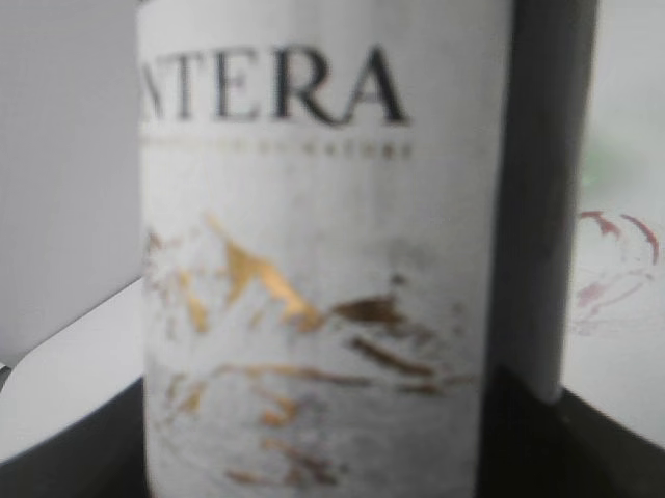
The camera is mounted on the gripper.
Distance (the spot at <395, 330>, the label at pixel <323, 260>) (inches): 0.5
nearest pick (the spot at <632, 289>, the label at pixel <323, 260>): label at pixel <323, 260>
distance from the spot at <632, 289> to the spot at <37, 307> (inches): 20.2
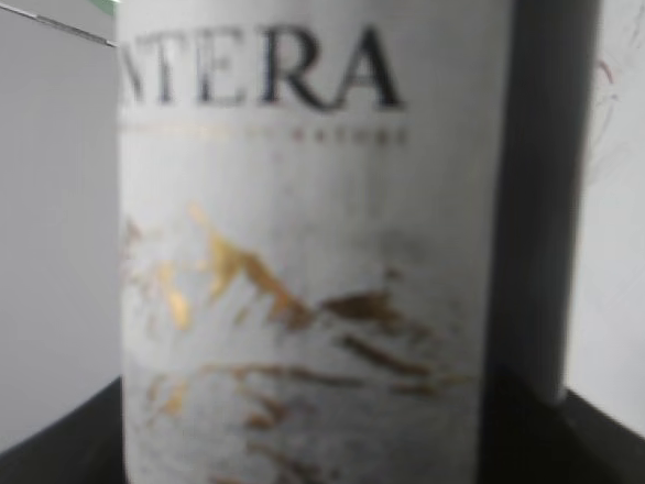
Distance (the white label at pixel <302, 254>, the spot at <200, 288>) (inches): 0.5
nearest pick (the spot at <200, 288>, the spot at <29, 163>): spot at <200, 288>
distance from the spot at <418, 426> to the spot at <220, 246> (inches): 1.2
